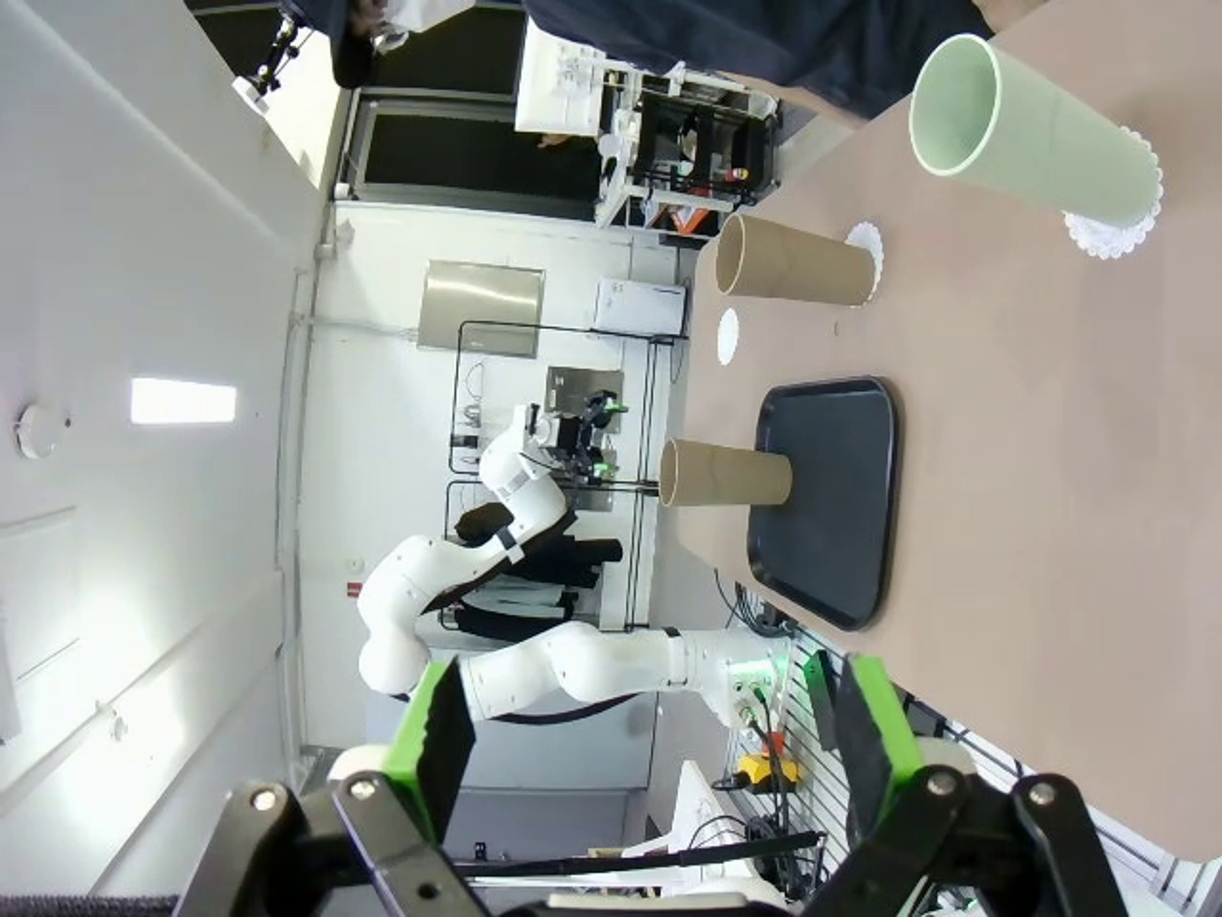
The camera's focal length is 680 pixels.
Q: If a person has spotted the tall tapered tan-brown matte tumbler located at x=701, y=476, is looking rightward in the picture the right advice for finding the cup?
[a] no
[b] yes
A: [b] yes
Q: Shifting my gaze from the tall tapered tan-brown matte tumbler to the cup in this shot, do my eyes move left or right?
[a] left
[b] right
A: [b] right
